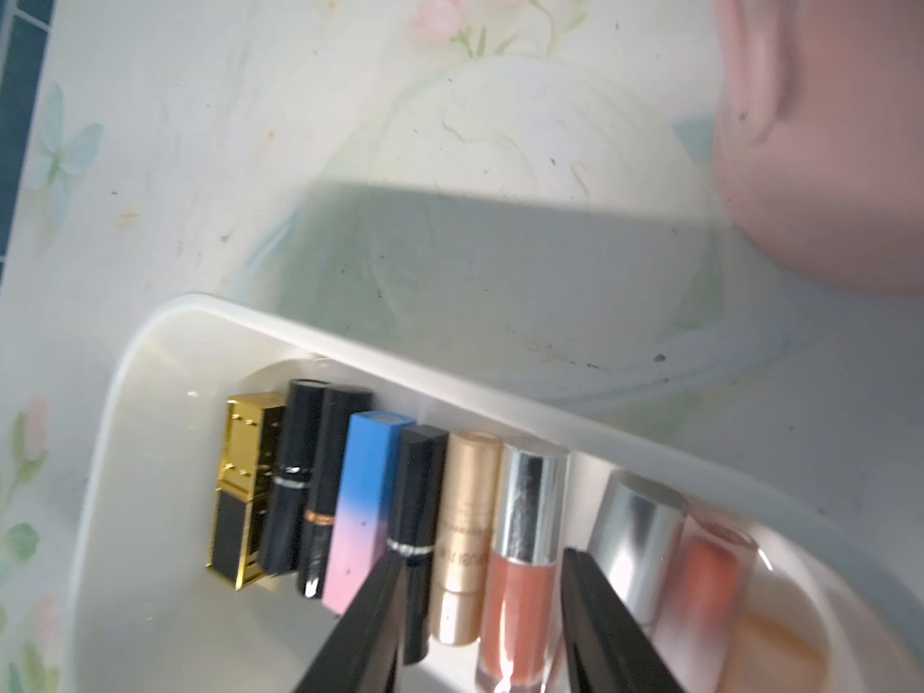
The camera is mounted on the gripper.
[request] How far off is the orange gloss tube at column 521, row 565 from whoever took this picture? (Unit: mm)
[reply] 135
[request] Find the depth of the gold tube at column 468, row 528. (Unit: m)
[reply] 0.144
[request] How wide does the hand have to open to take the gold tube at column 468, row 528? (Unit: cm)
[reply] 1.9
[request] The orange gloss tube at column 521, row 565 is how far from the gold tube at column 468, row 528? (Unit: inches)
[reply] 0.8
